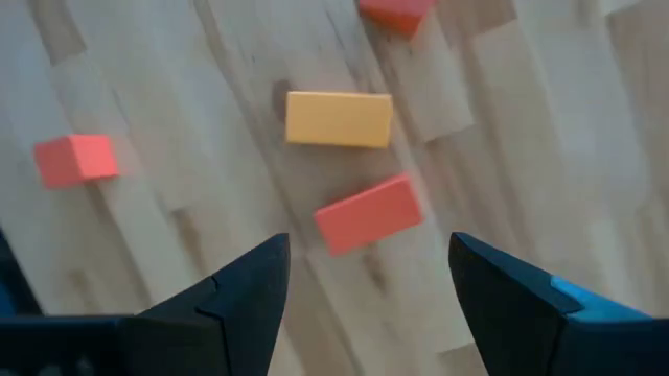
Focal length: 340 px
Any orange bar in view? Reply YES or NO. YES
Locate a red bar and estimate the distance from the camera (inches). (368, 213), 7.8 in
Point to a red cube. (73, 160)
